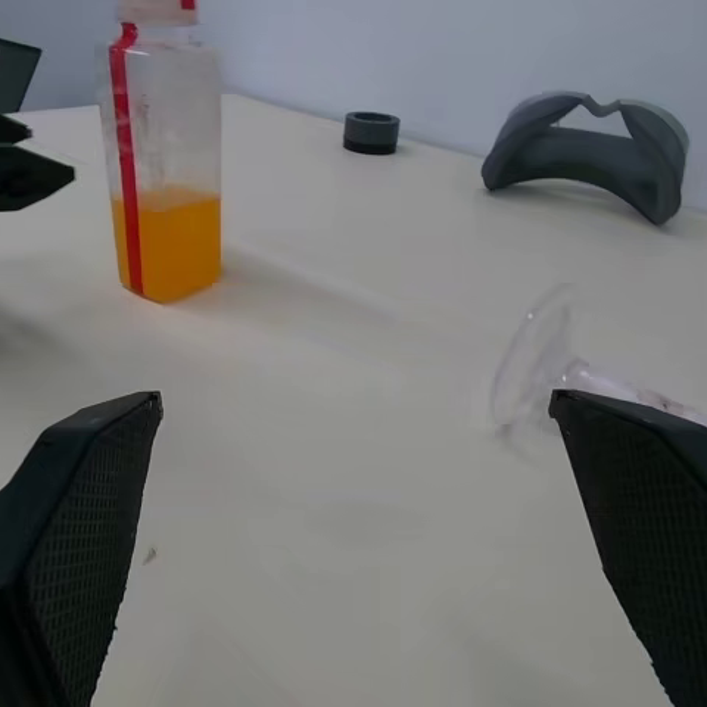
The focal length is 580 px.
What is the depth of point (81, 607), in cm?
6.7
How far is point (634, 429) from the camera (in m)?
0.079
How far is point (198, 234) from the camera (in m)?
0.335
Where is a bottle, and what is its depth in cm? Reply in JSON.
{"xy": [161, 102], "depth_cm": 28.8}
